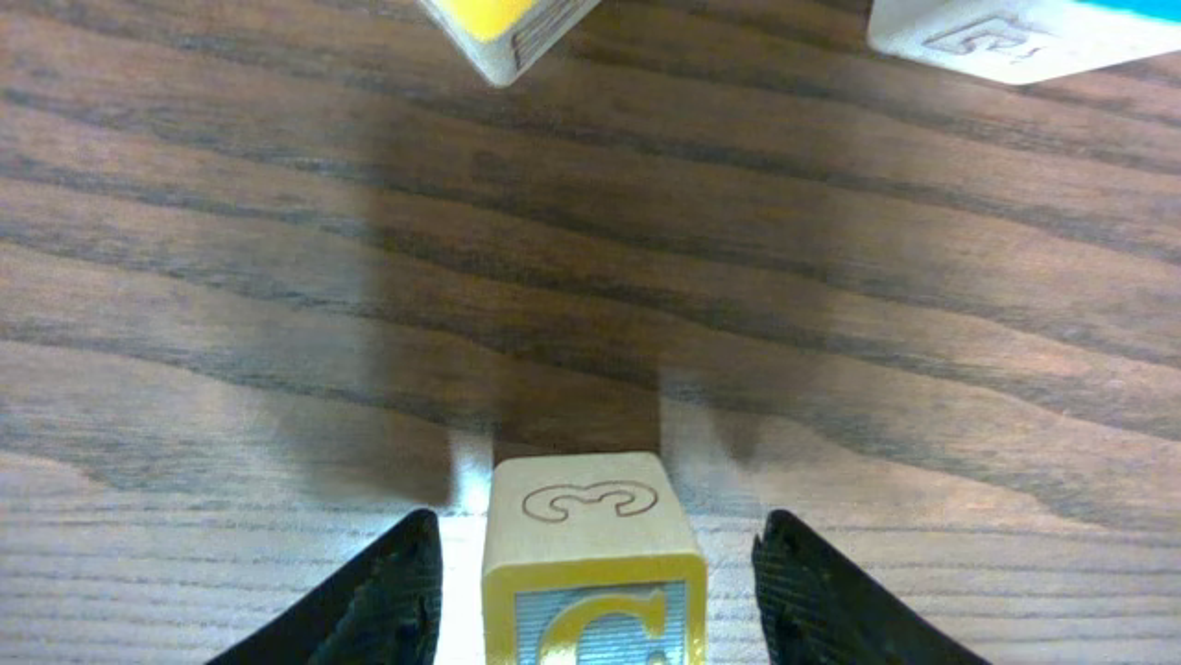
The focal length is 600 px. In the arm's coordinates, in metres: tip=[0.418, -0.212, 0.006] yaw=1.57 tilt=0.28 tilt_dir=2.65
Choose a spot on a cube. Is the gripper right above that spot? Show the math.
Cube: pixel (593, 555)
Going straight down, the gripper lands at: (588, 545)
Offset right in the picture ≈ -0.002 m
Offset up in the picture ≈ 0.009 m
Picture right, in the arm's axes = (cos(yaw), sin(yaw)) = (cos(1.57), sin(1.57)) = (0.001, 1.000)
Picture up, in the arm's axes = (-sin(yaw), cos(yaw)) = (-1.000, 0.001)
Move = offset right · picture right + offset up · picture up = -0.002 · (0.001, 1.000) + 0.009 · (-1.000, 0.001) = (-0.009, -0.002) m
New position = tip + move = (0.418, -0.212) + (-0.009, -0.002) = (0.409, -0.214) m
Distance to move = √((-0.009)² + (-0.002)²) = 0.009 m
Lined up (within 0.02 m)? 0.009 < 0.02, so yes
